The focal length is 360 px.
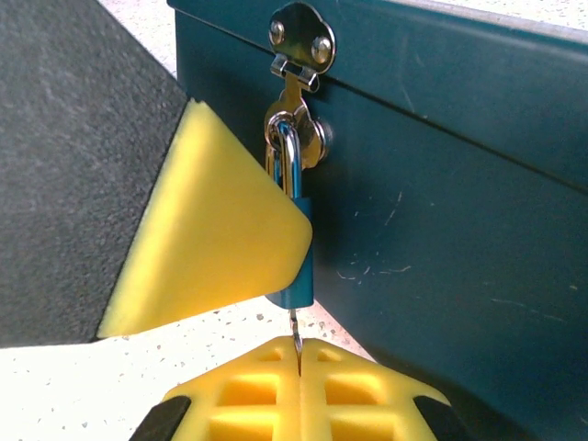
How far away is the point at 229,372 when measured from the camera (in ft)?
0.239

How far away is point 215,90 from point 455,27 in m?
0.095

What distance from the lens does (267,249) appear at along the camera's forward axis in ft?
0.216

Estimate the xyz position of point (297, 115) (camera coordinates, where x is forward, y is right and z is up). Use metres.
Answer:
(0.089, 0.000, 0.027)

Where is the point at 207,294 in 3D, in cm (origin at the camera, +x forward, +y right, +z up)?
(5.6, -1.4, -1.1)

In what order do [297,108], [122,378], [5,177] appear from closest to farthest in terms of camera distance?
[5,177] → [297,108] → [122,378]

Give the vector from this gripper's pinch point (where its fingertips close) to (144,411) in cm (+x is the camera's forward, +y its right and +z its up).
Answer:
(6.5, -6.8, -4.9)

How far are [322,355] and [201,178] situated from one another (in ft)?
0.175

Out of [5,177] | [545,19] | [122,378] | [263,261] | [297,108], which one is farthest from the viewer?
[545,19]

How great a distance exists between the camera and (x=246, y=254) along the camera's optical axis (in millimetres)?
61

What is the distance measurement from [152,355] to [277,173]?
128 millimetres

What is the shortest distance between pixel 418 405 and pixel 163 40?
40.6 centimetres

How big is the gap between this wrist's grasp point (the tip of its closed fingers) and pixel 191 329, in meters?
0.100

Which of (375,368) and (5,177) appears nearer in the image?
(5,177)

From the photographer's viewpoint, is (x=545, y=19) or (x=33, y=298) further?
(x=545, y=19)

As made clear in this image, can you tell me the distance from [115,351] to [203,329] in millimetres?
47

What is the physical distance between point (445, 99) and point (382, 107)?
0.015m

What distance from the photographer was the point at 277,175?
0.094 meters

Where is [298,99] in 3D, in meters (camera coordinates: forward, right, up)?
(0.087, 0.001, 0.030)

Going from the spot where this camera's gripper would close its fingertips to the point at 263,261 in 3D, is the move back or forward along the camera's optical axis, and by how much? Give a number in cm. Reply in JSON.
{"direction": "back", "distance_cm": 2.7}

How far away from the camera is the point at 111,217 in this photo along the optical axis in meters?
0.045

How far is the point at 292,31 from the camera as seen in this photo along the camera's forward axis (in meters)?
0.082

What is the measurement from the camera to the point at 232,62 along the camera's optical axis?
116mm

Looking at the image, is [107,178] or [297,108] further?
[297,108]

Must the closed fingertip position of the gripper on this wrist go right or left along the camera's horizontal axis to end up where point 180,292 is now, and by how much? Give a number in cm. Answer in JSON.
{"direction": "left", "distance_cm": 1.8}

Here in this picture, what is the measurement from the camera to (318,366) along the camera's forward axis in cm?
7.5

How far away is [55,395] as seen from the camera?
171 millimetres
